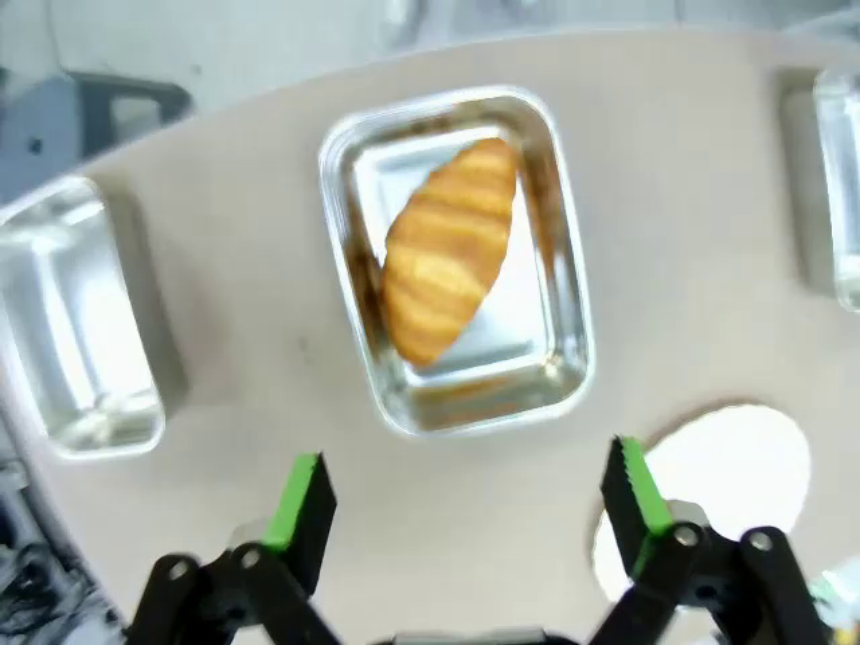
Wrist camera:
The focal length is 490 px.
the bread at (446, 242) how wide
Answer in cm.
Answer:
6.5 centimeters
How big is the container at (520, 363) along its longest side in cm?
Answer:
18.8 centimeters
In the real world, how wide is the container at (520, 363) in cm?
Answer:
13.0 centimeters
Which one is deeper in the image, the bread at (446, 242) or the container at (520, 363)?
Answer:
The container
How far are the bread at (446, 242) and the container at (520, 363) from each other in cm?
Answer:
10.6 centimeters
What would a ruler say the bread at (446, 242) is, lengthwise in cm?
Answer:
13.2 centimeters
